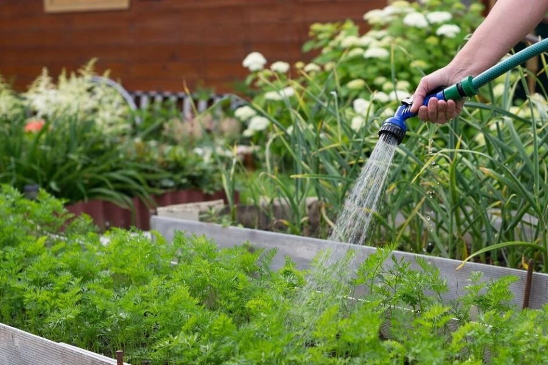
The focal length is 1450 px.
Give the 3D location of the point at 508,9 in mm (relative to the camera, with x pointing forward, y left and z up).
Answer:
(3917, -635, 468)

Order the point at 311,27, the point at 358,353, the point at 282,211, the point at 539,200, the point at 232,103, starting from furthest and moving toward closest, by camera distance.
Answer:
the point at 232,103 → the point at 311,27 → the point at 282,211 → the point at 539,200 → the point at 358,353

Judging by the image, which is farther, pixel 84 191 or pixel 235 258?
pixel 84 191

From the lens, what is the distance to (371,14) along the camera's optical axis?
36.0ft

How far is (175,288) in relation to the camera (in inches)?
151

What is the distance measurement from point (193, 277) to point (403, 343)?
2.31 ft

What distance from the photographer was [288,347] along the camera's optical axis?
10.6 ft

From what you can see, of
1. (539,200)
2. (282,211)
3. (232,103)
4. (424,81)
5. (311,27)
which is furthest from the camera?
(232,103)

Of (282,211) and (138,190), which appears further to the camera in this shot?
(138,190)

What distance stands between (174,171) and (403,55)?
1.91 m

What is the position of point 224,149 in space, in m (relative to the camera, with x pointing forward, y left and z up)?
(10.26, 0.35, 0.23)

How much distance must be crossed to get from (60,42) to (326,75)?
8076 mm

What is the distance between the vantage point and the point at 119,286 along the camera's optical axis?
14.6 ft

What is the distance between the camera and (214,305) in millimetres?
4156

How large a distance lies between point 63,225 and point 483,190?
2663 millimetres

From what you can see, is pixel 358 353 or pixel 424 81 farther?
pixel 424 81

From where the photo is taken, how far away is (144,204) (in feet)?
31.1

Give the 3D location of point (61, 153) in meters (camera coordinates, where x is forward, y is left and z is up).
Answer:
(9.24, 1.36, 0.18)

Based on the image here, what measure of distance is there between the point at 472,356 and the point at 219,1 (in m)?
12.4

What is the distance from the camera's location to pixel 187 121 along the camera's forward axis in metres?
12.8

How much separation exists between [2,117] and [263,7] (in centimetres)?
475

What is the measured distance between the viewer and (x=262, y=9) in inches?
574

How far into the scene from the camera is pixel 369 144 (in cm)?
632
